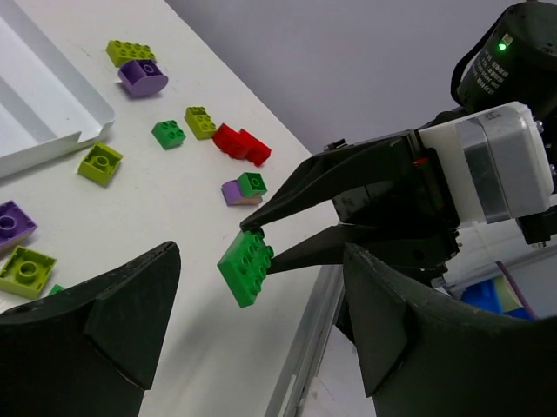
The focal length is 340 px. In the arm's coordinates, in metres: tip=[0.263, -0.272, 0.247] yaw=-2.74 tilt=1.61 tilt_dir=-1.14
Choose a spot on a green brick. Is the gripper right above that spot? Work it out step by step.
Green brick: at (26, 273)
Spot straight below the gripper: (93, 375)
Offset right in the image: about -0.081 m
Offset up in the image: about 0.062 m
Image right, in the arm's axes = (cos(yaw), sin(yaw)) = (cos(-2.74), sin(-2.74)) = (-0.920, -0.391)
Image up, in the arm's axes = (-sin(yaw), cos(yaw)) = (0.391, -0.920)
Move = offset right * image right + offset up * image up = -0.081 * (-0.920, -0.391) + 0.062 * (0.391, -0.920) = (0.099, -0.025) m
New position = tip + move = (0.263, -0.272) + (0.099, -0.025) = (0.362, -0.297) m
Distance to move = sqrt(0.099^2 + (-0.025)^2) = 0.102 m
Lined up (within 0.02 m)? 0.102 >= 0.02, so no
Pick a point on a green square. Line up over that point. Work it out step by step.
Green square: at (99, 165)
Spot straight below the gripper: (93, 375)
Offset right in the image: about -0.071 m
Offset up in the image: about 0.195 m
Image right, in the arm's axes = (cos(yaw), sin(yaw)) = (cos(-2.74), sin(-2.74)) = (-0.920, -0.391)
Image up, in the arm's axes = (-sin(yaw), cos(yaw)) = (0.391, -0.920)
Move = offset right * image right + offset up * image up = -0.071 * (-0.920, -0.391) + 0.195 * (0.391, -0.920) = (0.142, -0.152) m
New position = tip + move = (0.263, -0.272) + (0.142, -0.152) = (0.405, -0.424) m
Distance to move = sqrt(0.142^2 + (-0.152)^2) = 0.208 m
Already lined up (within 0.02 m)? 0.208 >= 0.02, so no
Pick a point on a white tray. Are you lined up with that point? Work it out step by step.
White tray: at (55, 115)
Spot straight below the gripper: (93, 375)
Offset right in the image: about -0.135 m
Offset up in the image: about 0.250 m
Image right, in the arm's axes = (cos(yaw), sin(yaw)) = (cos(-2.74), sin(-2.74)) = (-0.920, -0.391)
Image up, in the arm's axes = (-sin(yaw), cos(yaw)) = (0.391, -0.920)
Move = offset right * image right + offset up * image up = -0.135 * (-0.920, -0.391) + 0.250 * (0.391, -0.920) = (0.222, -0.177) m
New position = tip + move = (0.263, -0.272) + (0.222, -0.177) = (0.485, -0.449) m
Distance to move = sqrt(0.222^2 + (-0.177)^2) = 0.284 m
Lined up (within 0.02 m)? 0.284 >= 0.02, so no
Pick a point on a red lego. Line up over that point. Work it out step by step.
Red lego: at (259, 152)
Spot straight below the gripper: (93, 375)
Offset right in the image: about 0.130 m
Offset up in the image: about 0.366 m
Image right, in the arm's axes = (cos(yaw), sin(yaw)) = (cos(-2.74), sin(-2.74)) = (-0.920, -0.391)
Image up, in the arm's axes = (-sin(yaw), cos(yaw)) = (0.391, -0.920)
Move = offset right * image right + offset up * image up = 0.130 * (-0.920, -0.391) + 0.366 * (0.391, -0.920) = (0.024, -0.388) m
New position = tip + move = (0.263, -0.272) + (0.024, -0.388) = (0.287, -0.660) m
Distance to move = sqrt(0.024^2 + (-0.388)^2) = 0.389 m
Already lined up (within 0.02 m)? 0.389 >= 0.02, so no
